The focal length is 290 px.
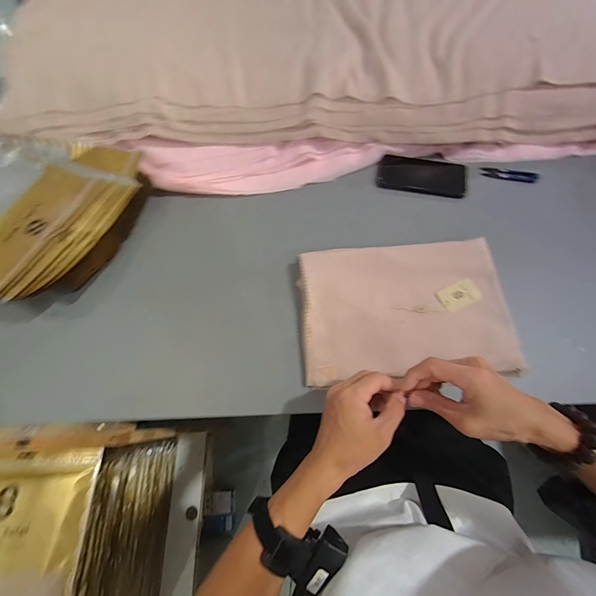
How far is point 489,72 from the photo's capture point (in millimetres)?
510

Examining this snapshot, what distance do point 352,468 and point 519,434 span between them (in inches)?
6.80

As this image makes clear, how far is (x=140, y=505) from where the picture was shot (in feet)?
1.861

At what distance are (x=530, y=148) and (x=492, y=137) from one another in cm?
10.2

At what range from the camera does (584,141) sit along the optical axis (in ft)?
1.969

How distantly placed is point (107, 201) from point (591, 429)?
2.292ft

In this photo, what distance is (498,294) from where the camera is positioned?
0.464 metres

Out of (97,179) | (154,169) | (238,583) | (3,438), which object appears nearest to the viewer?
(238,583)

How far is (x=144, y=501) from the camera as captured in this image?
0.581m

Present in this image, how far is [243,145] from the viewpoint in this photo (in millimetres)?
555

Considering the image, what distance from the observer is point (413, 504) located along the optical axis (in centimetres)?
41.7

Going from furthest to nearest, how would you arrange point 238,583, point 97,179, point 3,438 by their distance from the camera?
point 97,179 → point 3,438 → point 238,583

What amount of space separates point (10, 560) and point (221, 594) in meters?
0.366

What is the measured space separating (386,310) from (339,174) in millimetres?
286

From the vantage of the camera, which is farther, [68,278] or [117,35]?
[117,35]

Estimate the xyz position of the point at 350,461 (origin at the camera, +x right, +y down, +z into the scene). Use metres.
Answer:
(0.055, 0.173, 0.306)

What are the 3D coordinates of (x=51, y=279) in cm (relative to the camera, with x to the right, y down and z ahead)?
(-37.0, -2.8, 43.3)

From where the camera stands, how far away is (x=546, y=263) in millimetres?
603

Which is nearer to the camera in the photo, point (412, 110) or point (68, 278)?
point (68, 278)

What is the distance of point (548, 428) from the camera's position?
0.289m

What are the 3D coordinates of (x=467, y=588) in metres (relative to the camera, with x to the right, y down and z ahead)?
(0.188, 0.324, 0.322)

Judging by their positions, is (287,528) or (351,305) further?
(351,305)

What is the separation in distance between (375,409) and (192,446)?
56.3 cm
